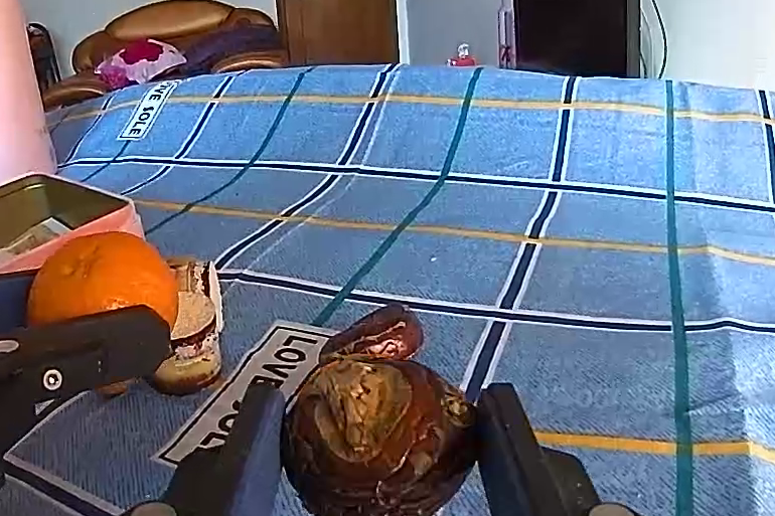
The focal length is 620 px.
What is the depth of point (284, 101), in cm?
51.9
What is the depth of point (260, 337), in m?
0.267
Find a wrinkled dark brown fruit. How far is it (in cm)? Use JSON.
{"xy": [376, 446], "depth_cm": 10.5}
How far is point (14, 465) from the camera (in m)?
0.190
